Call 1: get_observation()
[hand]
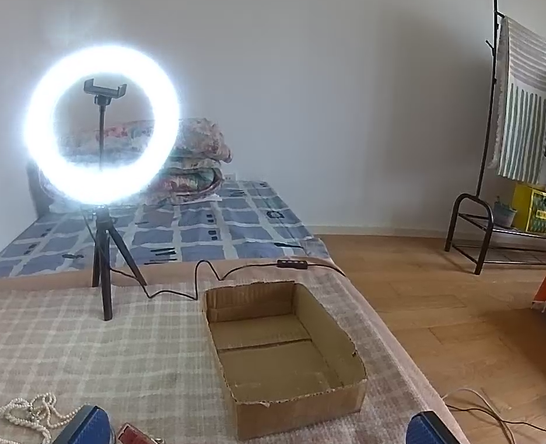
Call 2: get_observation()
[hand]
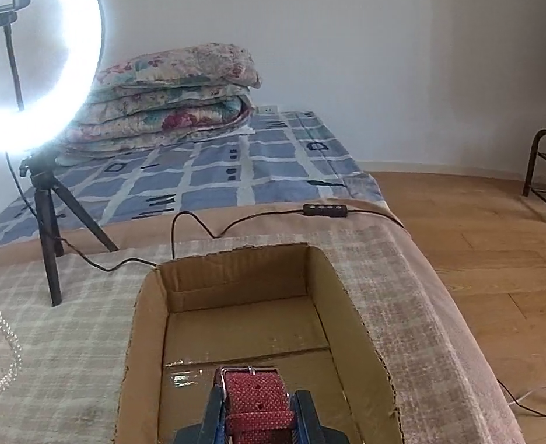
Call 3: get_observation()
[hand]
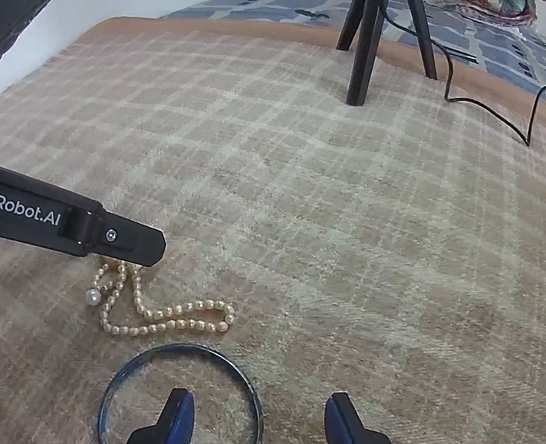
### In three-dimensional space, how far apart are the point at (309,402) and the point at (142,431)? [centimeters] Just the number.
7

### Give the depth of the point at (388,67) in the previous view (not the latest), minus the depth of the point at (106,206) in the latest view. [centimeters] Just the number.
129

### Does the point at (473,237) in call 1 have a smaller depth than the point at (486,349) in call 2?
No.

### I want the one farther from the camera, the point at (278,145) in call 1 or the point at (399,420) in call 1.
point at (278,145) in call 1

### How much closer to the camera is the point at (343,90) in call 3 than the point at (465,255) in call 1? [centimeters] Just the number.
151

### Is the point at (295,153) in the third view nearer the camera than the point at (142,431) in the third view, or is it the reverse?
point at (142,431) in the third view

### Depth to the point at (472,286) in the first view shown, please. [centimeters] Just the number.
155

